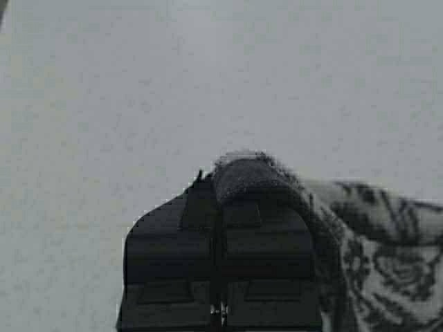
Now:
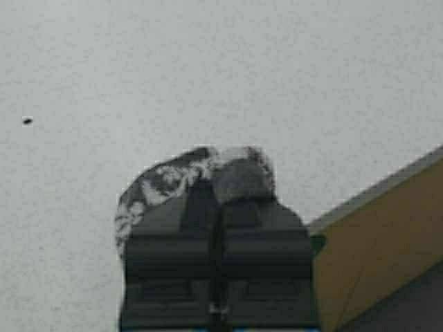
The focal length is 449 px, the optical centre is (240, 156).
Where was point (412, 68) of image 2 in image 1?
out of view
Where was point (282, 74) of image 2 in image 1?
out of view
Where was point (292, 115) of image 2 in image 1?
out of view
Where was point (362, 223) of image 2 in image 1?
out of view
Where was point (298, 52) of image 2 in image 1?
out of view
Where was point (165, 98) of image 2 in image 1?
out of view
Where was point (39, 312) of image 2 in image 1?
out of view
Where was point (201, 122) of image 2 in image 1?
out of view
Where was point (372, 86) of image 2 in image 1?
out of view
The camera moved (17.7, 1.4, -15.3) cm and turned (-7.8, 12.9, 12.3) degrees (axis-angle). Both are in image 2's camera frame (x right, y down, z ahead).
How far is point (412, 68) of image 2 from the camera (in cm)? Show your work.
Same point in image 1: out of view, so can't triangulate
Estimated depth ~ 47.8 cm
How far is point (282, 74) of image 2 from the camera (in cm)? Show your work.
Same point in image 1: out of view, so can't triangulate
Estimated depth ~ 48.7 cm
